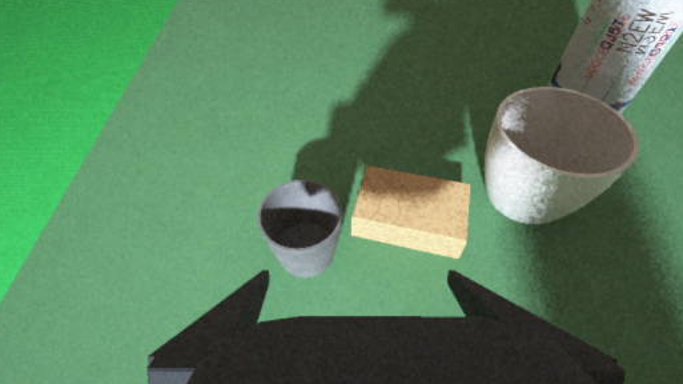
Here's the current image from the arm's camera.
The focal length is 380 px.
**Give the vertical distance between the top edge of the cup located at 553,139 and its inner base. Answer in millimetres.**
58

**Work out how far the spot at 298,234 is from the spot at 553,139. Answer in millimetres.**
183

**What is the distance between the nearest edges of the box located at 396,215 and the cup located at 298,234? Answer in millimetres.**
10

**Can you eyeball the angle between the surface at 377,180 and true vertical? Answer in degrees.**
90

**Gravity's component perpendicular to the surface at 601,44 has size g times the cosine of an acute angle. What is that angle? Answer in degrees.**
90

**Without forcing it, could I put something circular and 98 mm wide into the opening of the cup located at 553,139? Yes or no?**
no

